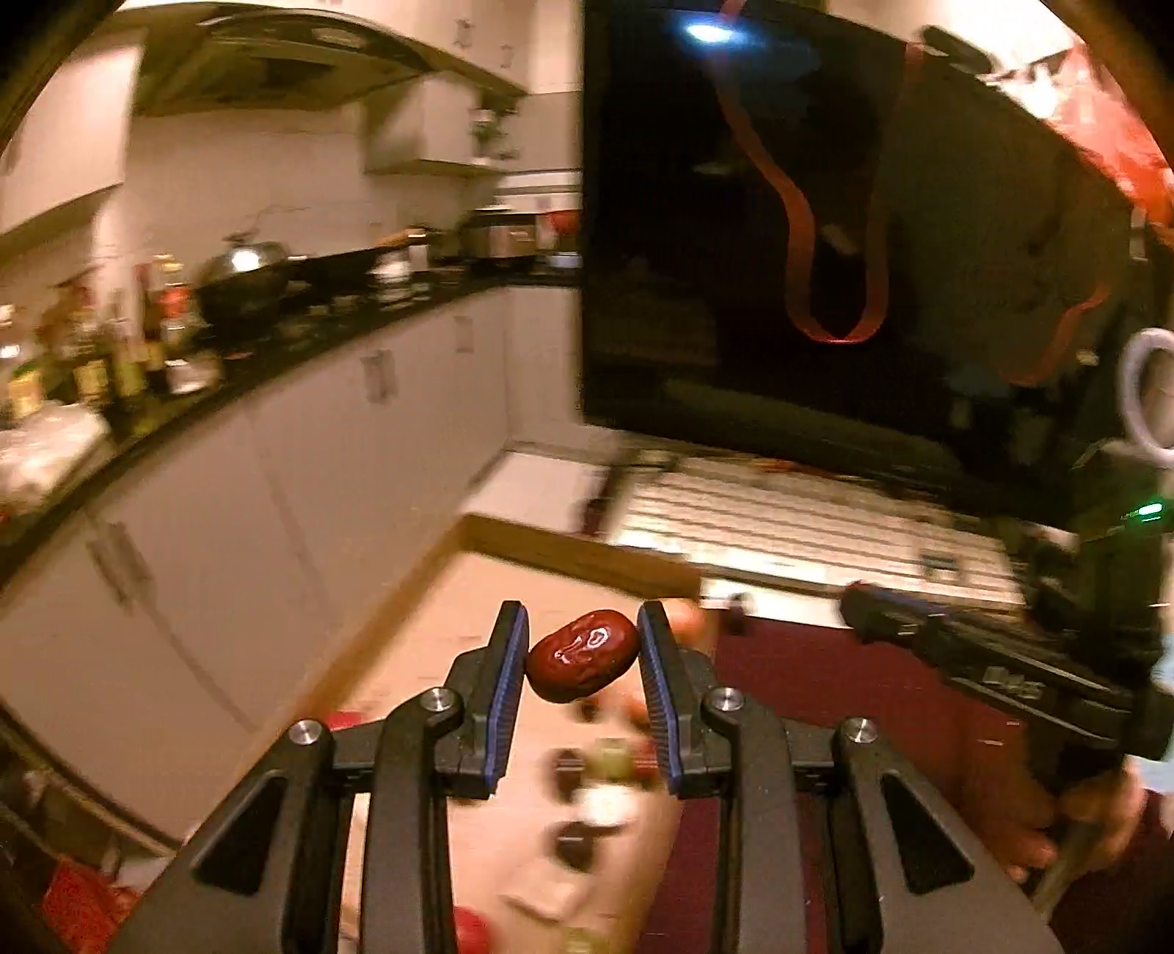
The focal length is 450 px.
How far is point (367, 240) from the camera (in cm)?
135.3
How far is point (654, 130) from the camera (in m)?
0.259
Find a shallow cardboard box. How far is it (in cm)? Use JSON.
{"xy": [580, 555], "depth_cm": 33.2}
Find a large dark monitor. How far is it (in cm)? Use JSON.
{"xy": [844, 257], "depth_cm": 28.2}
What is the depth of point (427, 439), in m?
1.290
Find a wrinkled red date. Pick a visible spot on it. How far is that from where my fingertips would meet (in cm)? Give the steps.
Where the fingertips would meet: at (580, 613), depth ≈ 13.1 cm
Wrinkled red date: at (582, 655), depth ≈ 9.9 cm
Ahead = object depth - fingertip depth = 9.9 - 13.1 = -3.2 cm
Right of the fingertips ≈ 0.1 cm
Down from the fingertips ≈ 0.2 cm
Straight-line distance = √(ahead² + right² + down²) = √((-3.2)² + 0.1² + 0.2²) = 3.2 cm
